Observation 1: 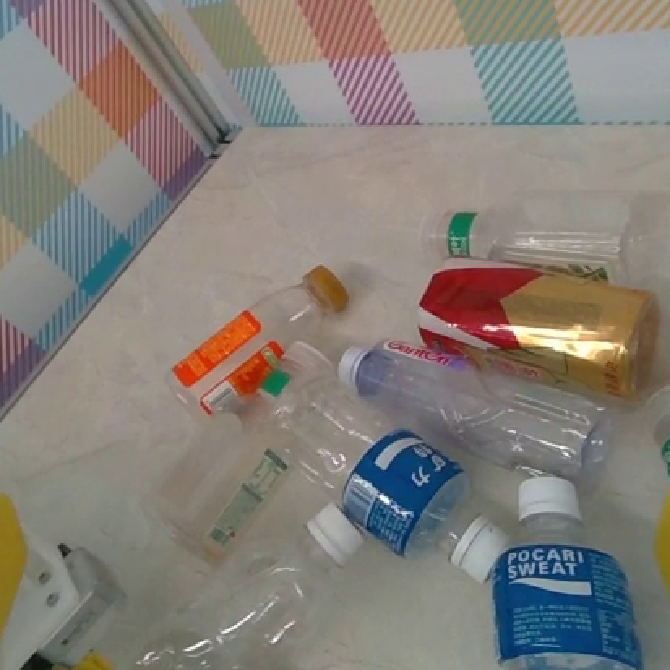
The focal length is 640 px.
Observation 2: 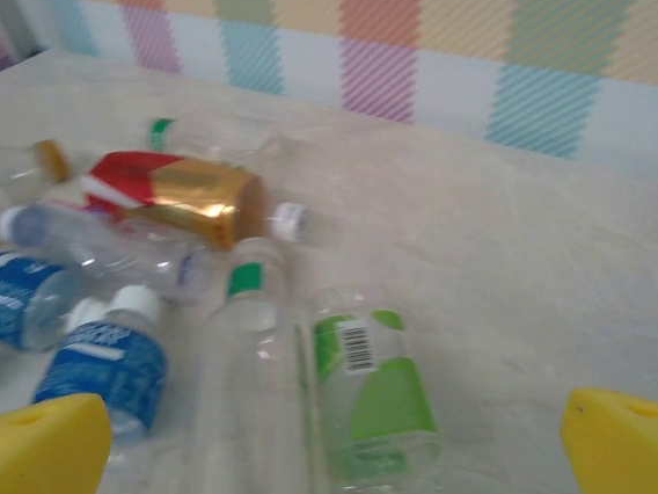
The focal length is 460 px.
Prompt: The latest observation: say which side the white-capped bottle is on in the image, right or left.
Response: left

